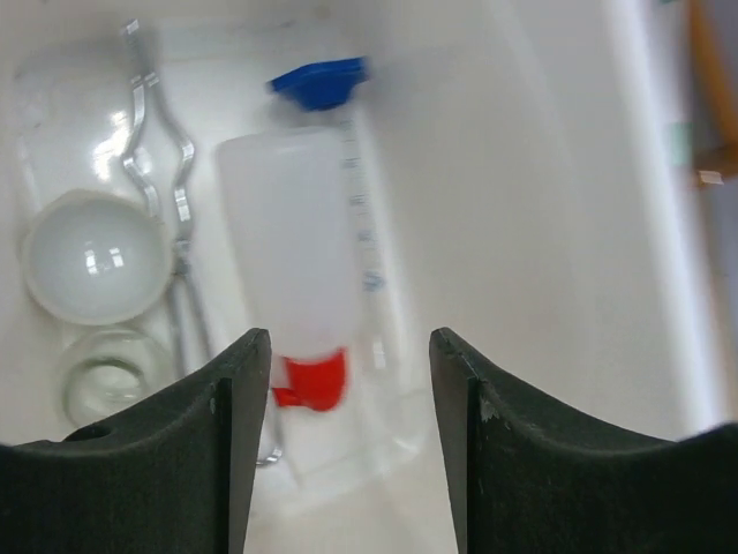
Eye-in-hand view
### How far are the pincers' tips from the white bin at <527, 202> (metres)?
0.095m

